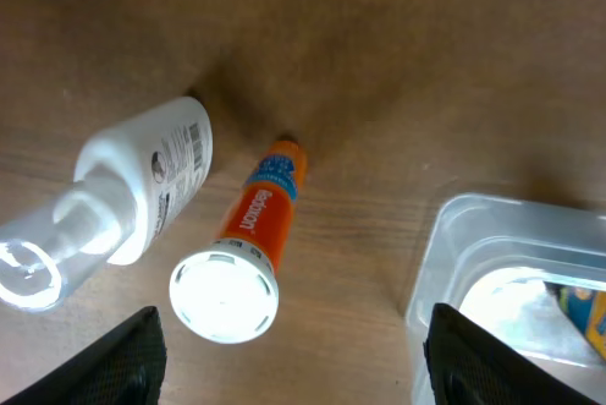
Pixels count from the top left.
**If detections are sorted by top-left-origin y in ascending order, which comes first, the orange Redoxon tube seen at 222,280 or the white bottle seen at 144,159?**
the white bottle

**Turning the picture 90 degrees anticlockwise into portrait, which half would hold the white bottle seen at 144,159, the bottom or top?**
bottom

